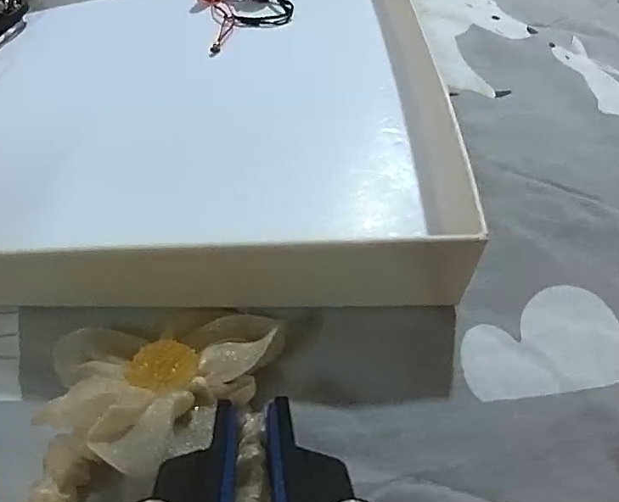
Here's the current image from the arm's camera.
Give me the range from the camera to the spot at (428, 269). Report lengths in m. 0.134 m.
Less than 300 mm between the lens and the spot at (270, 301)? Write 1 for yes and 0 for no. 1
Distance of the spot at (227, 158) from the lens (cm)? 18.8 cm.
